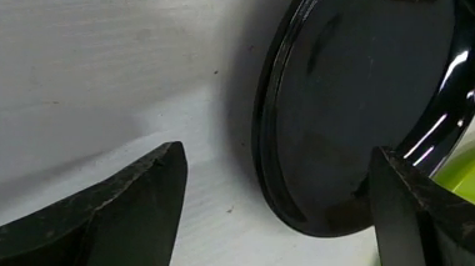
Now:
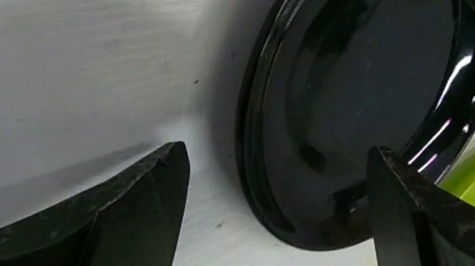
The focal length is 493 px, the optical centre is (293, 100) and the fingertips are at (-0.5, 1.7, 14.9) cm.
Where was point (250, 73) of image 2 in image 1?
[268, 64]
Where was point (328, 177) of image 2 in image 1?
[333, 167]
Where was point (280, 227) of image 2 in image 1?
[290, 213]
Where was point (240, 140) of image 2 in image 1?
[257, 128]
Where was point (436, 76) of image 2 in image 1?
[435, 73]
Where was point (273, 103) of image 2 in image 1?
[286, 94]
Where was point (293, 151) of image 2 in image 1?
[303, 141]
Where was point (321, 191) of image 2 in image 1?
[327, 180]
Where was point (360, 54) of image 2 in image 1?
[365, 51]
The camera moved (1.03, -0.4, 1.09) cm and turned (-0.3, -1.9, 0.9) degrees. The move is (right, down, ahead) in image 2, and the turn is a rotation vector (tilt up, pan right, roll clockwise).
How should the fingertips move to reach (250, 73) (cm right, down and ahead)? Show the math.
In image 1: (268, 64)
Lens distortion: small
Without the rotation = (268, 64) rotated by (0.3, 1.9, -0.9) degrees = (284, 62)
Shift in x = 284 − 250 = 34 px
Pixels from centre = 284 − 293 = -9 px
Depth = (focal length × move right − pixels from centre × move ahead) ÷ shift = (493 × 1.03 − (-9) × 1.09) ÷ 34 = (507.79 − (-9.81)) ÷ 34 = 517.6 ÷ 34 = 15.2 cm
Right of the camera = (x − centre x) × depth ÷ focal length = (250 − 293) × 15.2 ÷ 493 = -1.3 cm
Down from the camera = (y − centre y) × depth ÷ focal length = (73 − 100) × 15.2 ÷ 493 = -0.8 cm
Offset = (right, down, depth) − fingertips = (-1.3, -0.8, 15.2) − (-0.5, 1.7, 14.9) = (-0.8, -2.5, 0.3) cm
If I closed now, would that point be between the fingertips? no
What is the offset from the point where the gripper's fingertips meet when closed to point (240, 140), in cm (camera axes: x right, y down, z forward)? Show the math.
In image 1: (257, 128)
Lens distortion: small
Without the rotation = (257, 128) rotated by (0.3, 1.9, -0.9) degrees = (274, 126)
Shift in x = 274 − 240 = 34 px
Pixels from centre = 274 − 293 = -19 px
Depth = (focal length × move right − pixels from centre × move ahead) ÷ shift = (493 × 1.03 − (-19) × 1.09) ÷ 34 = (507.79 − (-20.71)) ÷ 34 = 528.5 ÷ 34 = 15.5 cm
Right of the camera = (x − centre x) × depth ÷ focal length = (240 − 293) × 15.5 ÷ 493 = -1.7 cm
Down from the camera = (y − centre y) × depth ÷ focal length = (140 − 100) × 15.5 ÷ 493 = 1.3 cm
Offset = (right, down, depth) − fingertips = (-1.7, 1.3, 15.5) − (-0.5, 1.7, 14.9) = (-1.2, -0.4, 0.6) cm
If I closed now, would that point be between the fingertips? maybe
